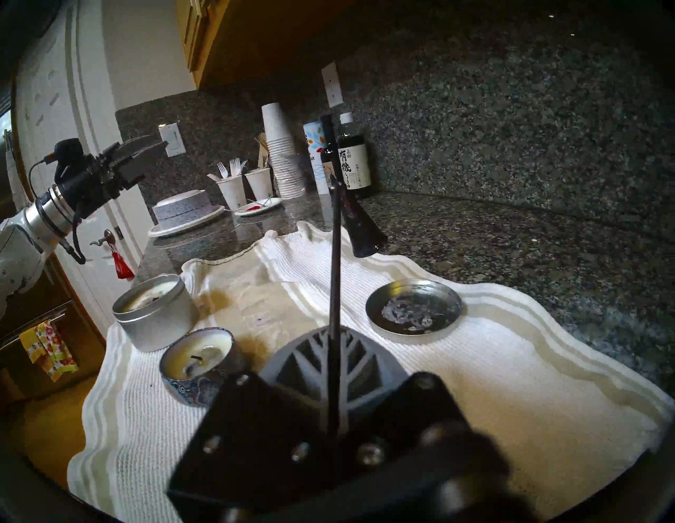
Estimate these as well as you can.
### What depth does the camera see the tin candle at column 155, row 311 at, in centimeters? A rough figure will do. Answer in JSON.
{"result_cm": 24}

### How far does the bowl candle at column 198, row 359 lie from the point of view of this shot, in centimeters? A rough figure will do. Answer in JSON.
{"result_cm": 19}

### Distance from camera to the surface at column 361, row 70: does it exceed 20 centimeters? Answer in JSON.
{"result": true}

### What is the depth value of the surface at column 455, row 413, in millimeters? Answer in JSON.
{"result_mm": 61}

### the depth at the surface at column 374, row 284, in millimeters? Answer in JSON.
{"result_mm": 278}

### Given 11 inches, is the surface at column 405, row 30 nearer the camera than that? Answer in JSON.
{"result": false}

